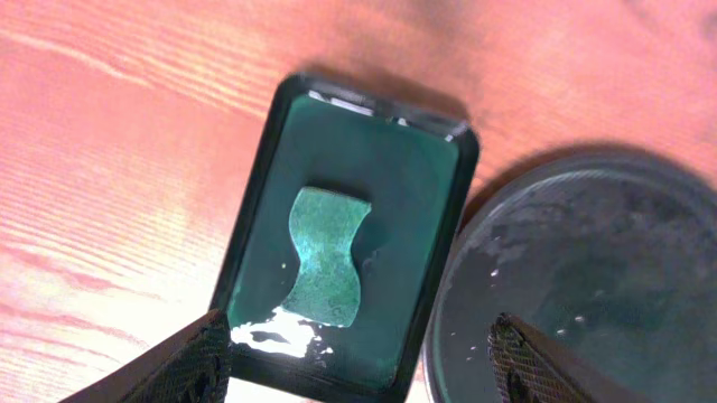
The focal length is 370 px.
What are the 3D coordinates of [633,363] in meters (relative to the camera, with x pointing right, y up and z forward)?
(0.274, -0.162, 0.362)

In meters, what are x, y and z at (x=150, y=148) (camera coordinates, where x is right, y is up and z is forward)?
(-0.203, 0.052, 0.348)

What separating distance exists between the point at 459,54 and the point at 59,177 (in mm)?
407

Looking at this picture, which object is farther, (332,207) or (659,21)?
(659,21)

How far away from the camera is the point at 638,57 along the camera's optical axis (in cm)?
37.3

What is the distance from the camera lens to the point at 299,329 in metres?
0.350

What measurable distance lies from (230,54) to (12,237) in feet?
0.883

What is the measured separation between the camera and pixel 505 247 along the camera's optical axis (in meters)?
0.358

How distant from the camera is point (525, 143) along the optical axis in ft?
1.201

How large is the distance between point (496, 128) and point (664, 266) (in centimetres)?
22.2

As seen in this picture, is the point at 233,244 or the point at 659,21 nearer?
the point at 233,244

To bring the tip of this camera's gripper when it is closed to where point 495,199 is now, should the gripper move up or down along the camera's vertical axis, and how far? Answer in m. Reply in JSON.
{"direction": "up", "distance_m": 0.036}

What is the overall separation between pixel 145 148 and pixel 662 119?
0.523m

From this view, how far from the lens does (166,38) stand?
35.0 centimetres

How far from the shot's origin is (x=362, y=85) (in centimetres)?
35.9

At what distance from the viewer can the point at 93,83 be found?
346 millimetres

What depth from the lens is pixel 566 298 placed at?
0.360 metres

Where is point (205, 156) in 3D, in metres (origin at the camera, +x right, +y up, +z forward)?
(-0.150, 0.044, 0.350)

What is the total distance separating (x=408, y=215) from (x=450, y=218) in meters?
0.041

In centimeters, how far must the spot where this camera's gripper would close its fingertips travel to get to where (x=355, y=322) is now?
27.1

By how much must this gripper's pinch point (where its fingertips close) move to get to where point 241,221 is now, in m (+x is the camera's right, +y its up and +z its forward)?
(-0.106, 0.017, 0.231)

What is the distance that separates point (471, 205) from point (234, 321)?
0.256 metres

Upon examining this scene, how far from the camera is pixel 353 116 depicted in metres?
0.355

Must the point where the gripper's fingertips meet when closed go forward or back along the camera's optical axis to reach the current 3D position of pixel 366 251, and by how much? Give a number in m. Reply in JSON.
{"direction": "forward", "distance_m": 0.259}
